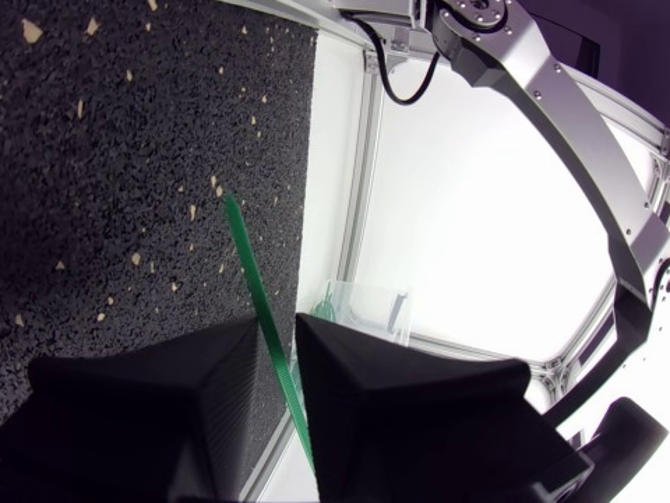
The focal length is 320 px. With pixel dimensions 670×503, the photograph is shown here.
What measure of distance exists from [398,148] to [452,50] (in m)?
0.455

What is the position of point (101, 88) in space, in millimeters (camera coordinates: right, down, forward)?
(-69, -49, 67)

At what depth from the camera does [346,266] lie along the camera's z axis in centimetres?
76.5

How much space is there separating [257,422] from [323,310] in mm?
248

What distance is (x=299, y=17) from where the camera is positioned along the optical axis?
0.558 feet

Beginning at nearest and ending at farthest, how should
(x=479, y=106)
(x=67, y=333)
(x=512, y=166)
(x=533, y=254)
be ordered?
(x=67, y=333) < (x=479, y=106) < (x=512, y=166) < (x=533, y=254)

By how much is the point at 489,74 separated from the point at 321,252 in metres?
0.383

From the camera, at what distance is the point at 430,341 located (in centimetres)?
84.8

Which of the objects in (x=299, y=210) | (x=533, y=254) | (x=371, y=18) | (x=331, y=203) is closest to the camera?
(x=371, y=18)

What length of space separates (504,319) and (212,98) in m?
0.867

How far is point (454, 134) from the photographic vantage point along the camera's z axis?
1.926 feet

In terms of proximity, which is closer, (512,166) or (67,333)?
(67,333)

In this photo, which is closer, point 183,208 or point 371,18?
point 183,208

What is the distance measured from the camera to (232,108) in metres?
0.144

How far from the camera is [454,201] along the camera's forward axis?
0.658 meters

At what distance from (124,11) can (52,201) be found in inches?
2.56

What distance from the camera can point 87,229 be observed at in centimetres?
7.9

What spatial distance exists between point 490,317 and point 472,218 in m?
0.296

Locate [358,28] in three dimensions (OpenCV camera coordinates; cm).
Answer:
(3.0, -20.5, 24.3)

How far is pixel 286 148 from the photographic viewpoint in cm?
23.1

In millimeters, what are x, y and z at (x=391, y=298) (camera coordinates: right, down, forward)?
(111, 90, 607)

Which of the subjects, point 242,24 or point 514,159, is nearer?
point 242,24

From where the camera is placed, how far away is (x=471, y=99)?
21.28 inches
